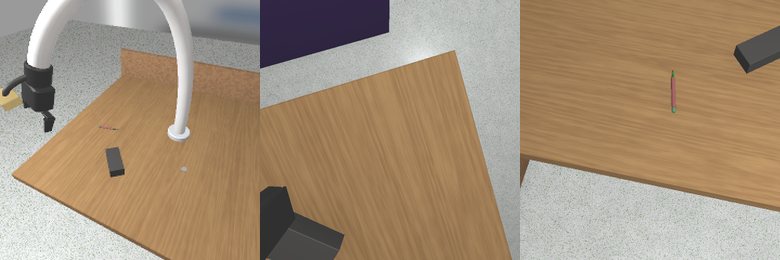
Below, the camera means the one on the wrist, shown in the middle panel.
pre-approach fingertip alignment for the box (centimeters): 15 to the left and 18 down
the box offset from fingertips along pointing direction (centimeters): 12
